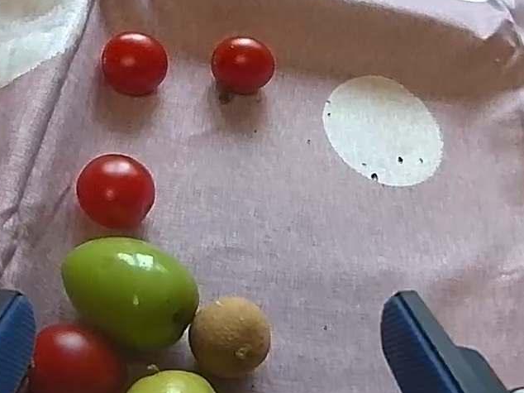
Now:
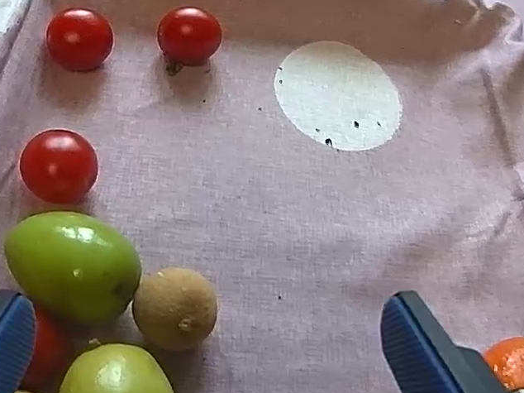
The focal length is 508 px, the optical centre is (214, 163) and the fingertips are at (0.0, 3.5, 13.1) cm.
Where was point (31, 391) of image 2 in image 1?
out of view
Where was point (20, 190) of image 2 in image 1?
[74, 213]
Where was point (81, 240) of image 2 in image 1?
[141, 267]
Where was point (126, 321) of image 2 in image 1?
[181, 348]
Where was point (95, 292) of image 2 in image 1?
[153, 319]
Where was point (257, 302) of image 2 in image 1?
[304, 332]
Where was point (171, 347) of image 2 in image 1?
[224, 374]
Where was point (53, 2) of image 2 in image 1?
[107, 23]
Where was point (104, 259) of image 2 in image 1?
[165, 287]
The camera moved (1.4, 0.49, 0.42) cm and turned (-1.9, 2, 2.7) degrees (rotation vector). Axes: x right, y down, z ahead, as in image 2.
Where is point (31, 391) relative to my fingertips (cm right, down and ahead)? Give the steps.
Same point in image 1: out of view, so can't triangulate
Depth ≈ 13.6 cm
Right of the camera ≈ -5.6 cm
Down from the camera ≈ 6.9 cm
From the fingertips = (right, down, depth) - fingertips = (-5.6, 6.9, 13.6) - (0.0, 3.5, 13.1) = (-5.6, 3.4, 0.5) cm
Between the fingers? no
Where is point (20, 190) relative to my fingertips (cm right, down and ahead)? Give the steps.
Same point in image 1: (74, 213)
Lens distortion: too large to triangulate
Depth ≈ 17.9 cm
Right of the camera ≈ -7.2 cm
Down from the camera ≈ 1.0 cm
From the fingertips = (right, down, depth) - fingertips = (-7.2, 1.0, 17.9) - (0.0, 3.5, 13.1) = (-7.2, -2.5, 4.8) cm
Between the fingers? no
